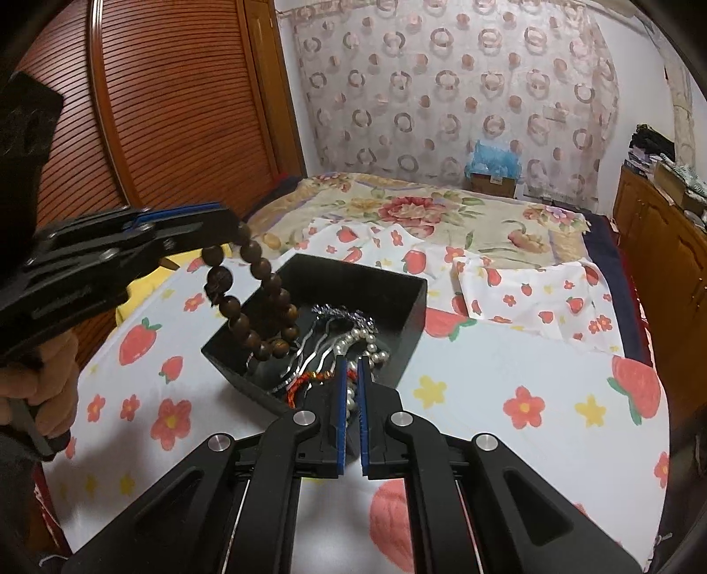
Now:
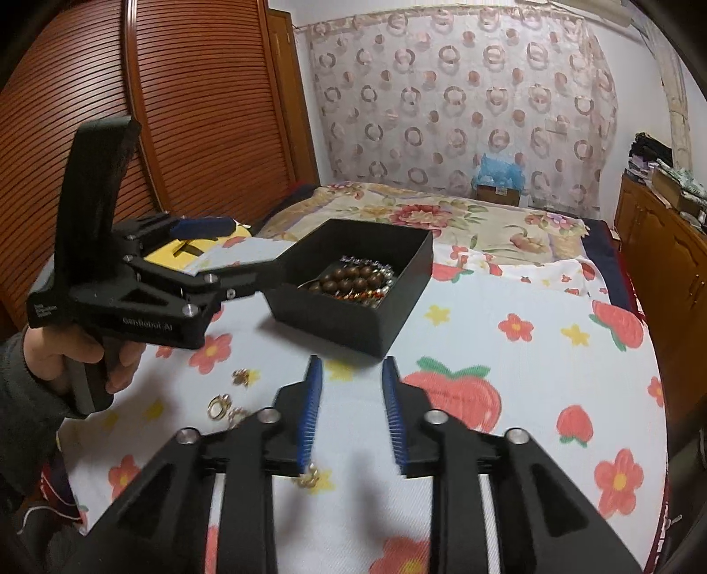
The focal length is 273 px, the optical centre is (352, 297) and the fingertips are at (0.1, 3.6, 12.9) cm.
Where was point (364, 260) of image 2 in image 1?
[342, 311]
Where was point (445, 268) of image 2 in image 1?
[442, 317]
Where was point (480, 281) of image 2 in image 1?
[482, 335]
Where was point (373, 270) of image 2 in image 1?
[351, 330]
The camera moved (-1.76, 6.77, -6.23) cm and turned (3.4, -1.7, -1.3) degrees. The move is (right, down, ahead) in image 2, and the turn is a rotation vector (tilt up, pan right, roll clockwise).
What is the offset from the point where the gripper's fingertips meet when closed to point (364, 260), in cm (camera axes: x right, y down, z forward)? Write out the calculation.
Match in image 1: (342, 311)
Lens distortion: small
With the camera's turn undone = (342, 311) rotated by (-3.4, 1.7, 1.3) degrees = (350, 327)
Shift in y = 327 − 260 = 67 px
Pixels from centre = 327 − 297 = 30 px
Depth = (focal length × move down − pixels from centre × move ahead) / shift = (273 × 6.77 − 30 × (-6.23)) / 67 = (1848.21 − (-186.9)) / 67 = 2035.11 / 67 = 30.4 cm
Right of the camera = (x − centre x) × depth / focal length = (364 − 352) × 30.4 / 273 = 1.3 cm
Down from the camera = (y − centre y) × depth / focal length = (260 − 297) × 30.4 / 273 = -4.1 cm
From the fingertips = (right, down, depth) − fingertips = (1.3, -4.1, 30.4) − (0.1, 3.6, 12.9) = (1.2, -7.7, 17.5) cm
Between the fingers? no
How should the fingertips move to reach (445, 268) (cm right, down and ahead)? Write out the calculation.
Match in image 1: (442, 317)
Lens distortion: small
With the camera's turn undone = (442, 317) rotated by (-3.4, 1.7, 1.3) degrees = (451, 336)
Shift in y = 336 − 268 = 68 px
Pixels from centre = 336 − 297 = 39 px
Depth = (focal length × move down − pixels from centre × move ahead) / shift = (273 × 6.77 − 39 × (-6.23)) / 68 = (1848.21 − (-242.97)) / 68 = 2091.18 / 68 = 30.8 cm
Right of the camera ≈ 10.9 cm
Down from the camera ≈ -3.4 cm
From the fingertips = (right, down, depth) − fingertips = (10.9, -3.4, 30.8) − (0.1, 3.6, 12.9) = (10.8, -7.0, 17.9) cm
Between the fingers? no
